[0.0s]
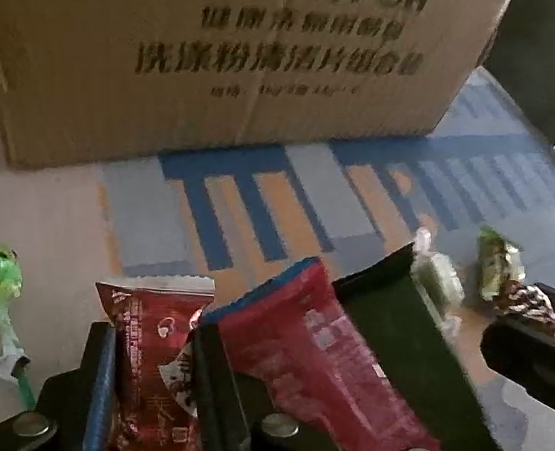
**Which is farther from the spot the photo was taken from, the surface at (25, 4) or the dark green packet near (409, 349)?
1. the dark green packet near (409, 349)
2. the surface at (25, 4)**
1

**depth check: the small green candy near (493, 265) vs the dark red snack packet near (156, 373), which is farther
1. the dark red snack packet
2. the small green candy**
2

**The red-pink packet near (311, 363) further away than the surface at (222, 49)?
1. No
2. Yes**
1

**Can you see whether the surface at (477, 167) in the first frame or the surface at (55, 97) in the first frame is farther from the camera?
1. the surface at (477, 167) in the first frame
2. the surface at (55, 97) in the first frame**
1

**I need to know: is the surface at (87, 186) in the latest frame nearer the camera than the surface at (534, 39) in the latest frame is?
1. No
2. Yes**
2

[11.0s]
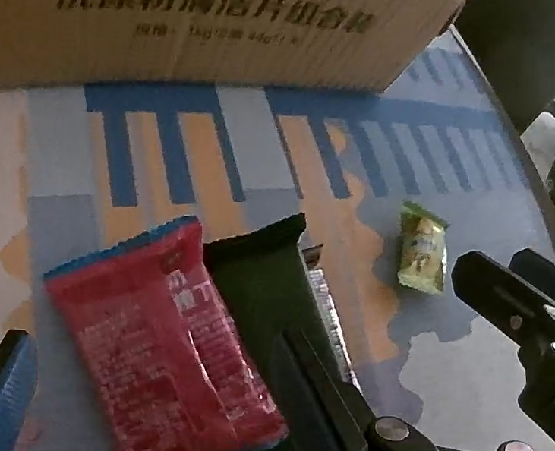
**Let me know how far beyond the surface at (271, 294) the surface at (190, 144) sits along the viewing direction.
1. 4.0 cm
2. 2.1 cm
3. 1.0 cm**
1

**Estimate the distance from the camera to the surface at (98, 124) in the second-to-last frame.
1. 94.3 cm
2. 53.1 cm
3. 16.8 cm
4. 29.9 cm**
3

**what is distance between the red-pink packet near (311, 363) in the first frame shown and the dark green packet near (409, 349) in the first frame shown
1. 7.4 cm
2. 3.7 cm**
2

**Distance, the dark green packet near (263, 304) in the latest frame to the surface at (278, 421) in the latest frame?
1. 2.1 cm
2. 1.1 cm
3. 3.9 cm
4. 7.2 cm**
3

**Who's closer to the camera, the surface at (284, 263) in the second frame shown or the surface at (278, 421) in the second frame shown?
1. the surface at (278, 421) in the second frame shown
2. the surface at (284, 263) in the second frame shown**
1

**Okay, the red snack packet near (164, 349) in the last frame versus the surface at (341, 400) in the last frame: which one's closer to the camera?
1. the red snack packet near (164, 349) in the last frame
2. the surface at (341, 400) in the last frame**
2

